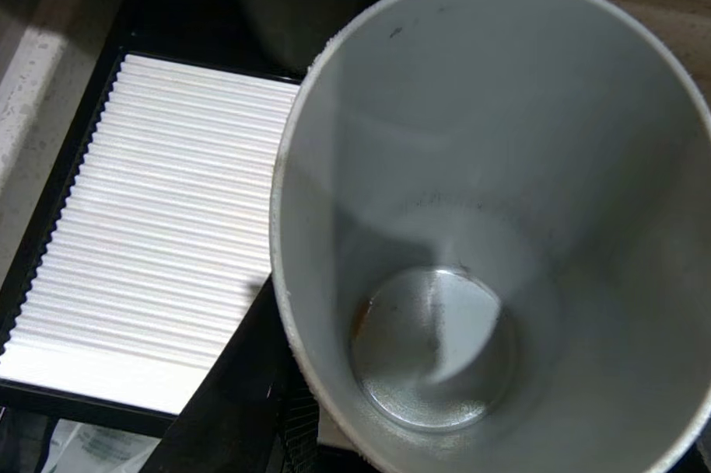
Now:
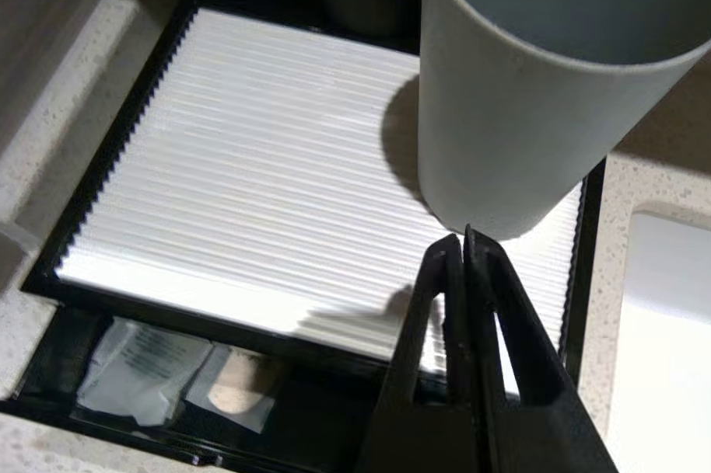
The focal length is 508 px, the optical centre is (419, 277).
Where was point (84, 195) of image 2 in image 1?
[16, 283]
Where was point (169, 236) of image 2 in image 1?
[109, 325]
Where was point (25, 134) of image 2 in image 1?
out of view
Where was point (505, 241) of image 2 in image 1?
hidden
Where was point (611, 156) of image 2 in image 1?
hidden
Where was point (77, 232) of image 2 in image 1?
[12, 326]
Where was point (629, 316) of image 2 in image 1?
hidden
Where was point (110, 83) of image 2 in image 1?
[43, 133]
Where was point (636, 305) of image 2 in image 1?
hidden
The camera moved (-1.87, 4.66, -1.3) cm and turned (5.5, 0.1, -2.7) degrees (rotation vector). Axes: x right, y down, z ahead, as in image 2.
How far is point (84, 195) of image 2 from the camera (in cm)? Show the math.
Same point in image 1: (16, 283)
Lens distortion: small
Without the rotation = (16, 283) rotated by (-5.5, -0.1, 2.7) degrees = (12, 313)
Shift in y = 313 − 195 = 118 px
Pixels from centre = 313 − 277 = 36 px
Depth = (focal length × move down − pixels from centre × move ahead) / shift = (508 × 4.66 − 36 × (-1.3)) / 118 = (2367.28 − (-46.8)) / 118 = 2414.08 / 118 = 20.5 cm
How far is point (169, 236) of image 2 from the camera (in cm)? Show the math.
Same point in image 1: (109, 325)
Lens distortion: small
Without the rotation = (109, 325) rotated by (-5.5, -0.1, 2.7) degrees = (101, 360)
Shift in y = 360 − 236 = 124 px
Pixels from centre = 360 − 277 = 83 px
Depth = (focal length × move down − pixels from centre × move ahead) / shift = (508 × 4.66 − 83 × (-1.3)) / 124 = (2367.28 − (-107.9)) / 124 = 2475.18 / 124 = 20.0 cm
